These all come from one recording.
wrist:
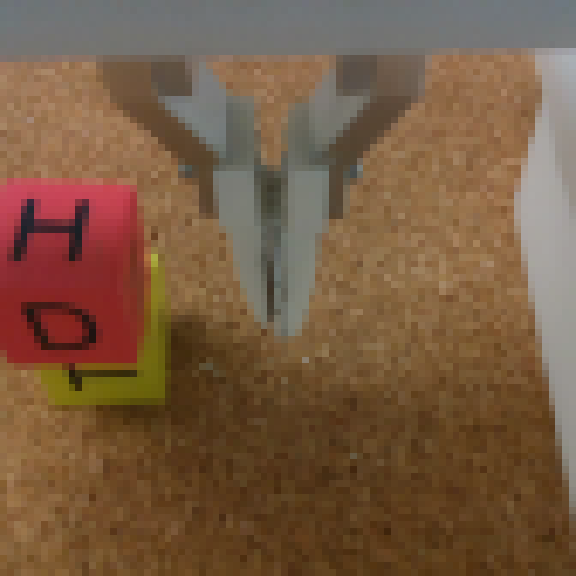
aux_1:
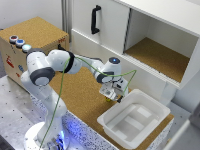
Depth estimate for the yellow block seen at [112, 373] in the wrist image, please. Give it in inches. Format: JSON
{"answer_in": 8.3}
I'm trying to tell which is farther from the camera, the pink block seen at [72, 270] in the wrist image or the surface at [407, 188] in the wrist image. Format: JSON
{"answer": "surface at [407, 188] in the wrist image"}
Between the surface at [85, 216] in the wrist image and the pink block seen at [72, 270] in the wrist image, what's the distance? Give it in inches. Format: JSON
{"answer_in": 0.6}
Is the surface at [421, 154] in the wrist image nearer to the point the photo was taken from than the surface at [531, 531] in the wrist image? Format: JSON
{"answer": false}
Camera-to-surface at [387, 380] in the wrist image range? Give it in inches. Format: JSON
{"answer_in": 9.2}
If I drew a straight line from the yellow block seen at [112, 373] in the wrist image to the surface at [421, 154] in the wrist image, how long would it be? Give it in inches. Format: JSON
{"answer_in": 6.4}
